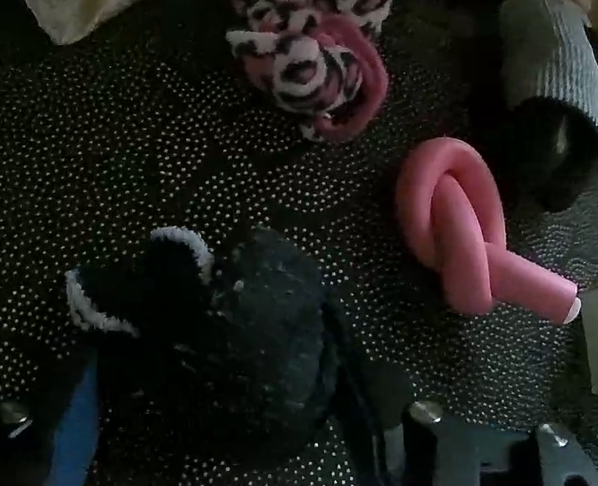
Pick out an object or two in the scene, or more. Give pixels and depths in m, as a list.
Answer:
- black sock (214, 337): 0.097 m

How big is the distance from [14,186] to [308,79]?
10.1 centimetres

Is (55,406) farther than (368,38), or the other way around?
(368,38)

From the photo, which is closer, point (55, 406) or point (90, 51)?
point (55, 406)

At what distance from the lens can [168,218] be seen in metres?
0.136

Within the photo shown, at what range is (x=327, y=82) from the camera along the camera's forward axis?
13.6cm

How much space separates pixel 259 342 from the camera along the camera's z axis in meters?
0.099

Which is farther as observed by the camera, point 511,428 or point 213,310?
point 511,428

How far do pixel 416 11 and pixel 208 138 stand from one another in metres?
0.133

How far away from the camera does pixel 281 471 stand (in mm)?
126

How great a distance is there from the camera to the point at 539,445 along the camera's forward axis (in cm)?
7.4

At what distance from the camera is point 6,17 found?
134 millimetres

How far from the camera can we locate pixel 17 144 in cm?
12.5

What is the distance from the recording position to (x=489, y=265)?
14.4 cm

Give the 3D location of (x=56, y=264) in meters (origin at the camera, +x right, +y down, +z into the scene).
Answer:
(-0.072, 0.007, 0.121)

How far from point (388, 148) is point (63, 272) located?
124 mm

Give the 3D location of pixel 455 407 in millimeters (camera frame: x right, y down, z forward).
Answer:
(58, 60, 149)

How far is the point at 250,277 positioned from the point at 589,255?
18.3cm
